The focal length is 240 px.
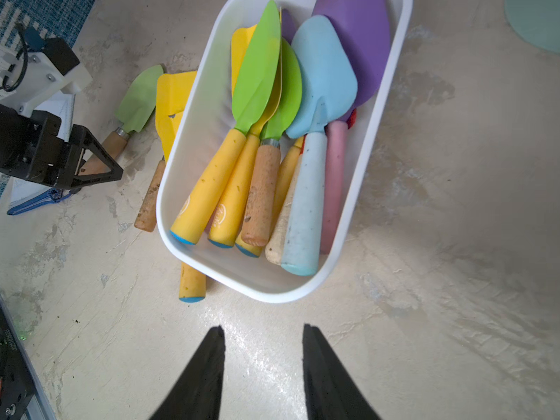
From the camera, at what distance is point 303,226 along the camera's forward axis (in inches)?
6.47

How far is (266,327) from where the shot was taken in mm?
225

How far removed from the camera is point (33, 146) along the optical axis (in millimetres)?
218

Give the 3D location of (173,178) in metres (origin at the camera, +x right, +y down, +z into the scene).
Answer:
(-0.098, -0.027, 0.210)

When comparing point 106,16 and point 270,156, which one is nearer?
point 270,156

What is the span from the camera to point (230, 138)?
0.681 ft

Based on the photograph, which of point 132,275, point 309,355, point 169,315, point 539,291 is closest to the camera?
point 309,355

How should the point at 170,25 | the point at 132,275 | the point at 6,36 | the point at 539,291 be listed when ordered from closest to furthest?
the point at 539,291
the point at 132,275
the point at 170,25
the point at 6,36

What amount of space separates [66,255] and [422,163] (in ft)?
1.563

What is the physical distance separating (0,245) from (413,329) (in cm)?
67.9

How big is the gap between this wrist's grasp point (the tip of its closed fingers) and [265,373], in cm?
15.2

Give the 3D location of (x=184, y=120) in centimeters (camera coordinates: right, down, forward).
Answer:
(-8.7, -7.6, 20.9)

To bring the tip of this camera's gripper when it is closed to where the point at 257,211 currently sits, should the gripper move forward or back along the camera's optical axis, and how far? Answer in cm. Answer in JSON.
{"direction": "forward", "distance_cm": 8.7}

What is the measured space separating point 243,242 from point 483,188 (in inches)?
7.45

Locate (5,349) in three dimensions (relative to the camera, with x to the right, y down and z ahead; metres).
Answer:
(-0.429, 0.203, 0.336)

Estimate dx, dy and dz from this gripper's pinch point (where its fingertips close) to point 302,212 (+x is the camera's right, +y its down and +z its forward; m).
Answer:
(0.022, -0.048, 0.073)

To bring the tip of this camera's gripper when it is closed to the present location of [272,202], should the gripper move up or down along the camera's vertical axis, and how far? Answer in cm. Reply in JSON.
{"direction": "up", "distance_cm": 5.6}

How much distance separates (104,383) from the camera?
275 millimetres

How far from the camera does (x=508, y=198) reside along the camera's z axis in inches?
7.33

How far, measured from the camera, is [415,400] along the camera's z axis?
18.2 cm

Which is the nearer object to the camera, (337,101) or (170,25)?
(337,101)

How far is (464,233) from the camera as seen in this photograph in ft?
0.625

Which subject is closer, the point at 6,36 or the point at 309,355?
the point at 309,355

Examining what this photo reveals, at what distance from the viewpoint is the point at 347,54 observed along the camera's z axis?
0.193m

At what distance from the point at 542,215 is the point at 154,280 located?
0.356m

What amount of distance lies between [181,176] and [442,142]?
0.226 meters

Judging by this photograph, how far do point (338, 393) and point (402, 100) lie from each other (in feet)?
0.734
